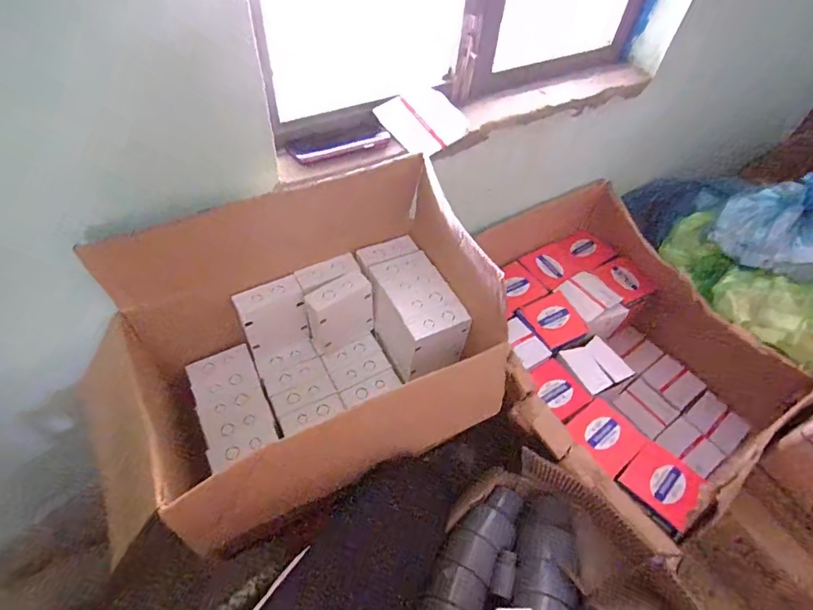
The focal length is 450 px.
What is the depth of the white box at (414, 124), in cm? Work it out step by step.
Endpoints: (394, 138), (453, 104)
Physical span ≈ 11.3 cm
Span in pixels = √((453 - 394)² + (138 - 104)²) = 68 px
Depth = focal length · physical span / span in pixels = 450 · 11.3 / 68 = 74.8 cm
